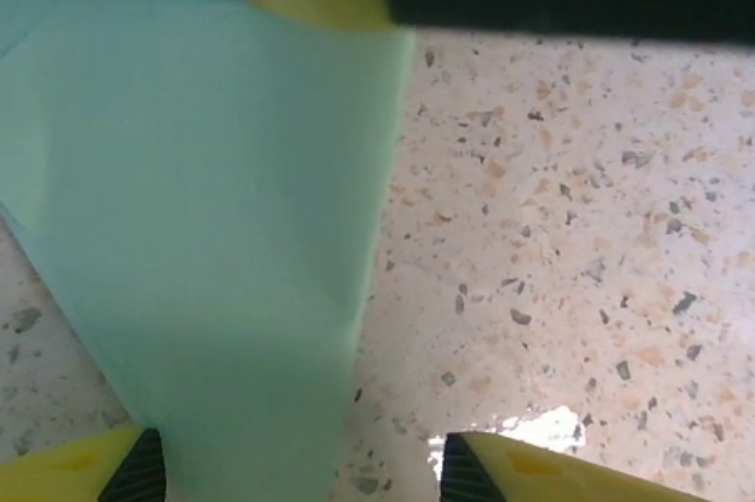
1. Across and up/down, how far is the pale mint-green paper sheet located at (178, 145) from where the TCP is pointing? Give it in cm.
2.1 cm left, 3.6 cm up.
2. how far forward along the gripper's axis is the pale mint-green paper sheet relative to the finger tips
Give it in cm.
Approx. 3.1 cm.
